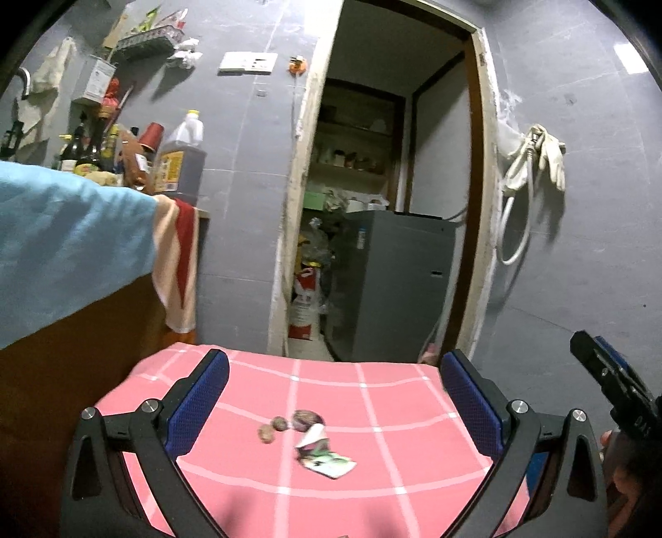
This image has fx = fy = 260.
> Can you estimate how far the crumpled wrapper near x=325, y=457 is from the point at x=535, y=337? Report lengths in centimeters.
It comes to 84.6 cm.
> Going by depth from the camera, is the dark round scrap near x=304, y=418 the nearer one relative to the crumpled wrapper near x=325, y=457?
no
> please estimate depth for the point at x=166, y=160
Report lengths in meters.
Around 0.443 m.
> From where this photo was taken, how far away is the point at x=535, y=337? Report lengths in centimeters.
Maybe 66.2 cm.
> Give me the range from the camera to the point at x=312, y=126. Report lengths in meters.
Estimated at 0.647 m.
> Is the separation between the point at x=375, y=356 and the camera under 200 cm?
yes
